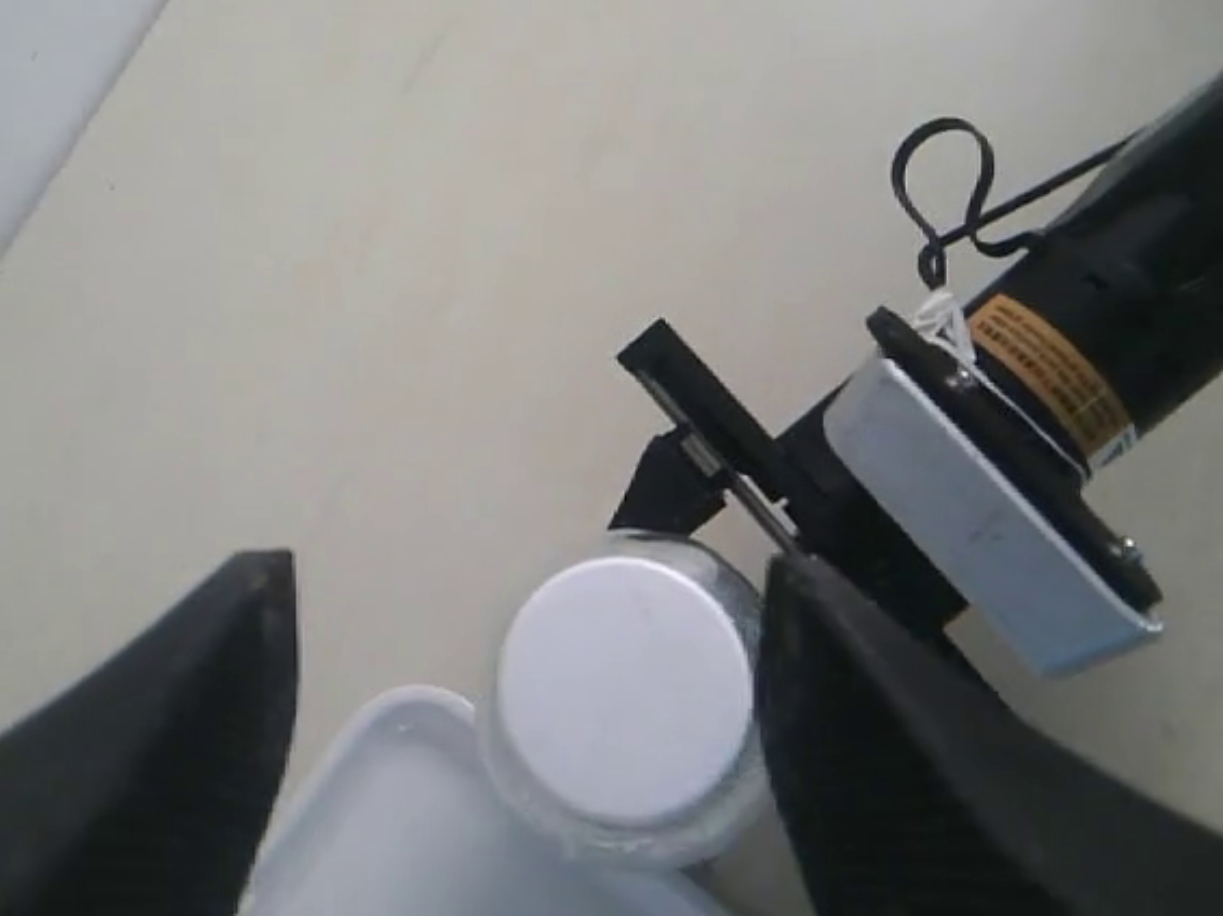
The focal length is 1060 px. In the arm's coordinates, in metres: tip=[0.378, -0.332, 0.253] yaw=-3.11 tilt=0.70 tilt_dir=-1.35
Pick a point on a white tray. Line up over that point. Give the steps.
White tray: at (383, 819)
Going straight down, the gripper lands at: (586, 654)
Offset right in the image ≈ -0.094 m
Offset up in the image ≈ -0.044 m
Image right, in the arm's axes = (cos(yaw), sin(yaw)) = (cos(-3.11), sin(-3.11)) = (-1.000, -0.032)
Image up, in the arm's axes = (-sin(yaw), cos(yaw)) = (0.032, -1.000)
Move = offset right × image right + offset up × image up = -0.094 × (-1.000, -0.032) + (-0.044) × (0.032, -1.000) = (0.093, 0.047) m
Target = tip + move = (0.378, -0.332) + (0.093, 0.047) = (0.471, -0.285) m
Distance to move = √(0.093² + 0.047²) = 0.104 m
Lined up before the move (within 0.02 m)? 0.104 ≥ 0.02, so no
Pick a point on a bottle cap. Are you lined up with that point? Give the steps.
Bottle cap: at (623, 685)
Going straight down, the gripper lands at: (586, 654)
Offset right in the image ≈ 0.006 m
Offset up in the image ≈ -0.005 m
Image right, in the arm's axes = (cos(yaw), sin(yaw)) = (cos(-3.11), sin(-3.11)) = (-1.000, -0.032)
Image up, in the arm's axes = (-sin(yaw), cos(yaw)) = (0.032, -1.000)
Move = offset right × image right + offset up × image up = 0.006 × (-1.000, -0.032) + (-0.005) × (0.032, -1.000) = (-0.006, 0.005) m
Target = tip + move = (0.378, -0.332) + (-0.006, 0.005) = (0.372, -0.327) m
Distance to move = √((-0.006)² + 0.005²) = 0.008 m
Lined up (within 0.02 m)? 0.008 < 0.02, so yes
